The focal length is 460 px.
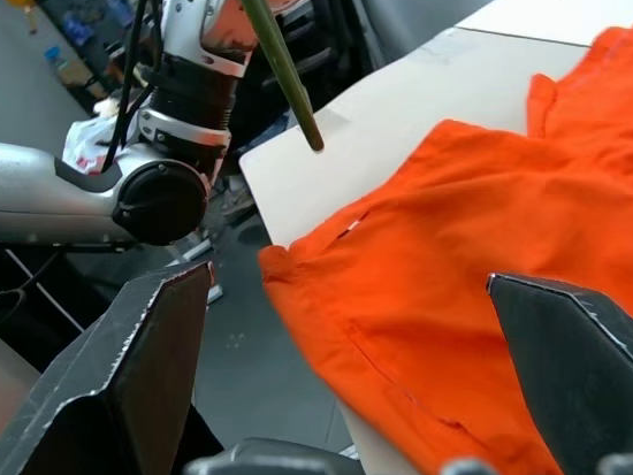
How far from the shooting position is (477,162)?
0.372 meters

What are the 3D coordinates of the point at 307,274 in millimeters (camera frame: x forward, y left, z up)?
(377, 7, -30)

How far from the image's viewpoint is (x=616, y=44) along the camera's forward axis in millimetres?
383

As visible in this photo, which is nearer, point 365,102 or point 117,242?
point 117,242

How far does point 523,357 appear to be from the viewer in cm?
8.9

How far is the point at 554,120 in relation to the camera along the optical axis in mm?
362

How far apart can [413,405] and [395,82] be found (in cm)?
49.9

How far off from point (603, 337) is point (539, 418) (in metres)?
0.025

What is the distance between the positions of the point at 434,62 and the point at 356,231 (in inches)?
13.82

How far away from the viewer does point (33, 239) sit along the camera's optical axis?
0.317 metres

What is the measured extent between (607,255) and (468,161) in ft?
0.520

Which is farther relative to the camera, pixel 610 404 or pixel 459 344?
pixel 459 344

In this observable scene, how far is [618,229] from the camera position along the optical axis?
25.0 centimetres

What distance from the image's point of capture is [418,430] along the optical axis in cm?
22.3

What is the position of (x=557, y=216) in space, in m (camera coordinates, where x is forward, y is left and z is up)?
(0.276, -0.147, 0.013)

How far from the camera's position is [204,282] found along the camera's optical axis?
0.099 m

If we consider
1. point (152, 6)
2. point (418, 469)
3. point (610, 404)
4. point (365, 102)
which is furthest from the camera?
point (365, 102)

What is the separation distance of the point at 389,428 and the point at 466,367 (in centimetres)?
5.4

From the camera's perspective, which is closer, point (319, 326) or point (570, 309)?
point (570, 309)

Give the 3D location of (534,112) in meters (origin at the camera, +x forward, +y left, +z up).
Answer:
(0.388, -0.186, 0.107)

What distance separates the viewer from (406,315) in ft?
0.952

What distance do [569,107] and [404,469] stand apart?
0.311 meters

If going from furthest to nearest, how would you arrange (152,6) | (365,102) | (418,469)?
(365,102)
(152,6)
(418,469)
